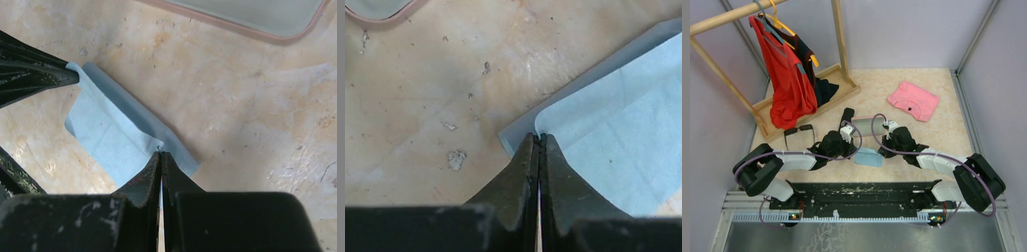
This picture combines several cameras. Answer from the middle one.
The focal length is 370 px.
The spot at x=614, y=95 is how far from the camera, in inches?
6.6 in

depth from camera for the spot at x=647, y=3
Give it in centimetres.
19.0 cm

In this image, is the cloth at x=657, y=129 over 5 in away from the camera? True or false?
true

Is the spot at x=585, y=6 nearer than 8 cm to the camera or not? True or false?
false

